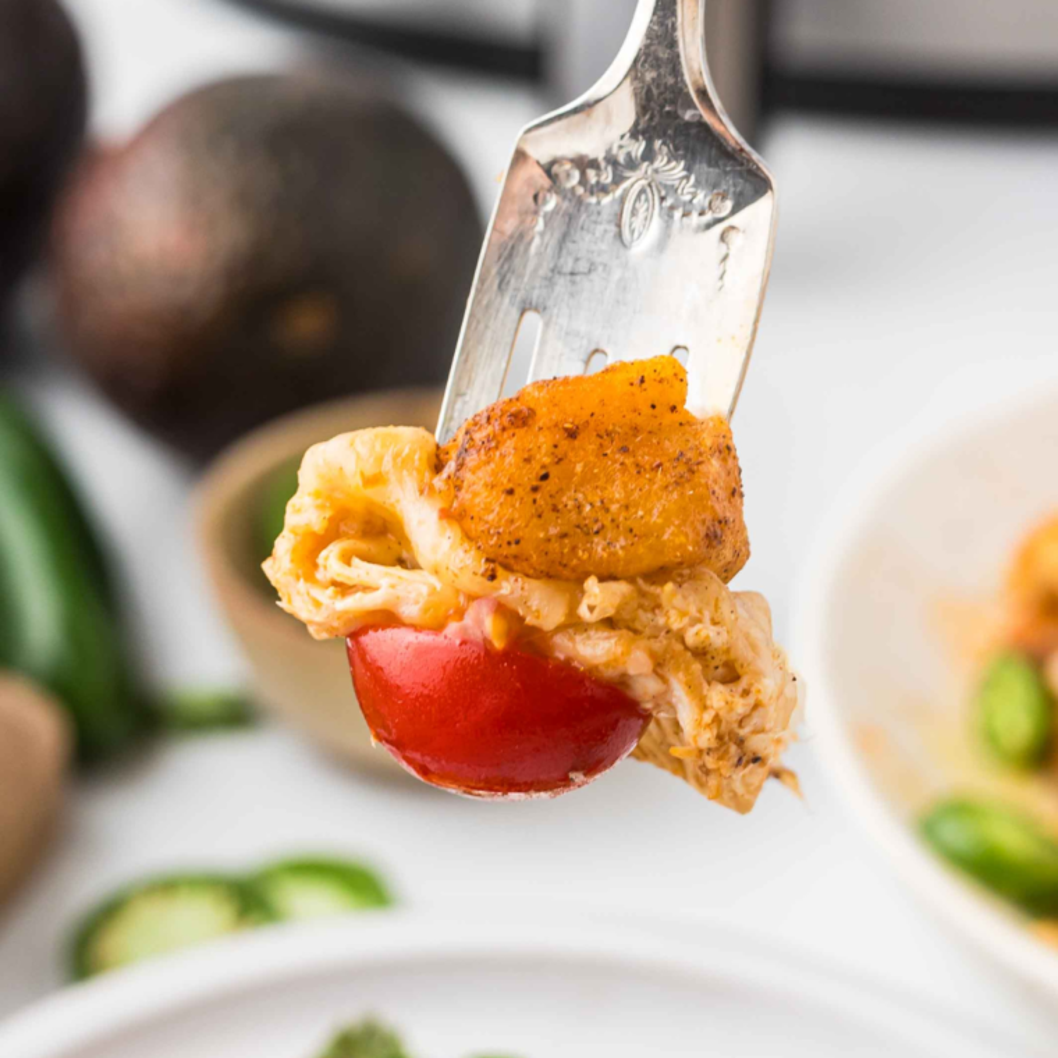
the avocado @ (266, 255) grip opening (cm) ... 7.2
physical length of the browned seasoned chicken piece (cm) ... 2.4
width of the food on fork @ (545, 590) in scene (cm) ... 4.3
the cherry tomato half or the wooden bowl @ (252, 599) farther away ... wooden bowl
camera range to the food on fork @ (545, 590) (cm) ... 17.9
